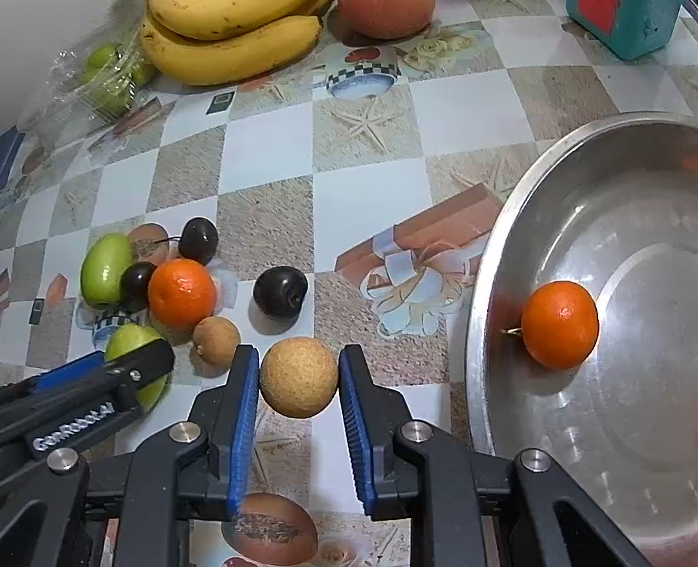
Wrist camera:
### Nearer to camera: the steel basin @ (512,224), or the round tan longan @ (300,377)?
round tan longan

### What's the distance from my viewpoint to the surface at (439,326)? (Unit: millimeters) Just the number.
188

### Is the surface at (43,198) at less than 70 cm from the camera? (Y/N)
Y

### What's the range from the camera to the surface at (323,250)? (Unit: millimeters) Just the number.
216

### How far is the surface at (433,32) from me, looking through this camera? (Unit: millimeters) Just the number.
251

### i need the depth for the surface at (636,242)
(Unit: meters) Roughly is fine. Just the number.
0.17

